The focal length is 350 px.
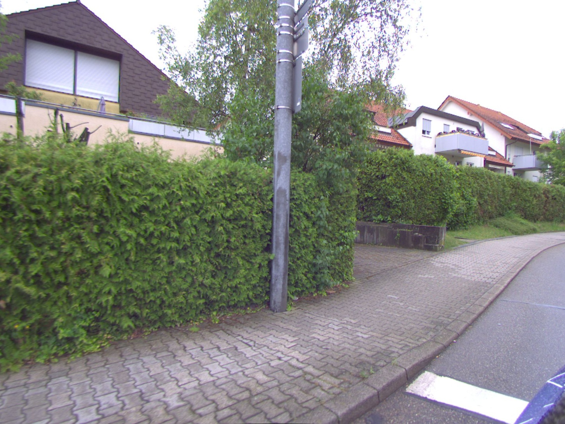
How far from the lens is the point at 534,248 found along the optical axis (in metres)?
13.5

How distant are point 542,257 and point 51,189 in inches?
511

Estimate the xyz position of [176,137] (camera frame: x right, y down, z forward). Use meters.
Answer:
(-4.24, -2.85, 13.84)

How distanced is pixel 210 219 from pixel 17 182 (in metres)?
1.93

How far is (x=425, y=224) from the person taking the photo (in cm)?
1400

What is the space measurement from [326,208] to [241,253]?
5.80ft

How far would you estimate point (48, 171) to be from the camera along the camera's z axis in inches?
125

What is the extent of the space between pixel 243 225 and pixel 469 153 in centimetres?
3077

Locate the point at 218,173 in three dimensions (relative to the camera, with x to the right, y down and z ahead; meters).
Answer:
(-0.79, -0.46, 4.33)

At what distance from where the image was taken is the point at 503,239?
16541mm

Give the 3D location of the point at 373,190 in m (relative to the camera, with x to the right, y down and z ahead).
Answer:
(3.52, -0.79, 13.61)

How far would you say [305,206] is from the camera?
17.9ft

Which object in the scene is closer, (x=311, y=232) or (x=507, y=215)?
(x=311, y=232)

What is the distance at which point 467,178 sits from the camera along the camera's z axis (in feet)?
59.9

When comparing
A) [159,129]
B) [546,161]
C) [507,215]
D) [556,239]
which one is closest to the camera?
[159,129]

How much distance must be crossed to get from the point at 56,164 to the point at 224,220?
1.87 m

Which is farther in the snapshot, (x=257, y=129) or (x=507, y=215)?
(x=507, y=215)

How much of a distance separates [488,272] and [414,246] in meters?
3.79

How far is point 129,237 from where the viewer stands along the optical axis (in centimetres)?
356

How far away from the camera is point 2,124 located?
10.8m

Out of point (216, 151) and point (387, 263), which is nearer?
point (216, 151)

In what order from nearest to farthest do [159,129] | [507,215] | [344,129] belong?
[344,129], [159,129], [507,215]

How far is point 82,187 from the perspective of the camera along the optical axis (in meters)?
3.30
